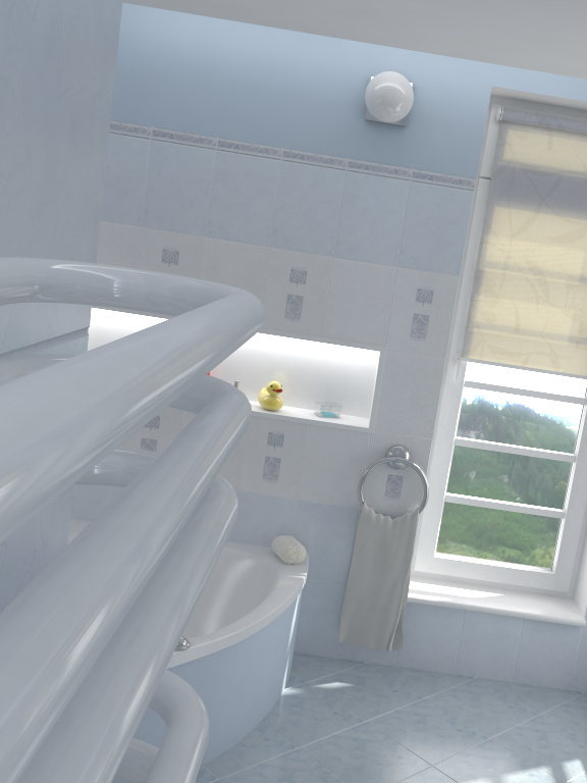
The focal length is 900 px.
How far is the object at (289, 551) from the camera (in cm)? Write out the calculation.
Edges: (276, 536), (301, 562)
Real size ≈ 14.5 cm
Size in pixels = √((301 − 276)² + (562 − 536)²) = 36 px
Distance from the camera = focal length × real size ÷ size in pixels = 900 × 14.5 ÷ 36 = 362.5 cm
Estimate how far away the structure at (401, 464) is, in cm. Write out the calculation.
Edges: (358, 485), (428, 485)
Real size ≈ 28.2 cm
Size in pixels = 428 − 358 = 70 px
Distance from the camera = focal length × real size ÷ size in pixels = 900 × 28.2 ÷ 70 = 362.6 cm
